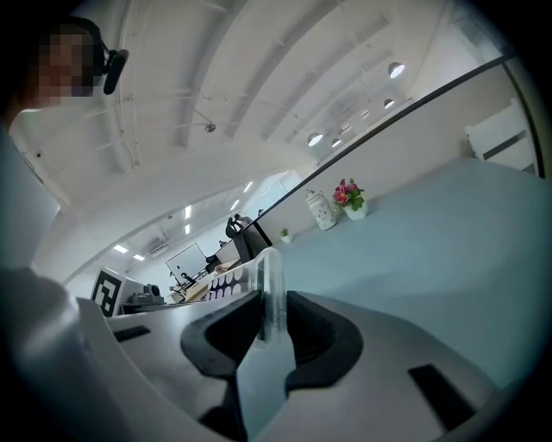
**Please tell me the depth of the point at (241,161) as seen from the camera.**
About 10.9 ft

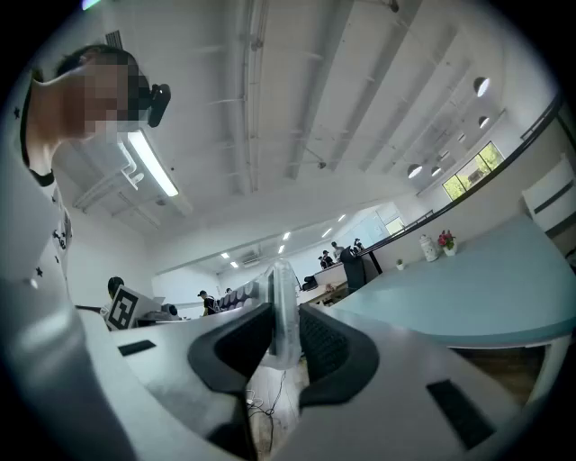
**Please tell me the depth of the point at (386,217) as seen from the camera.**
About 16.1 ft

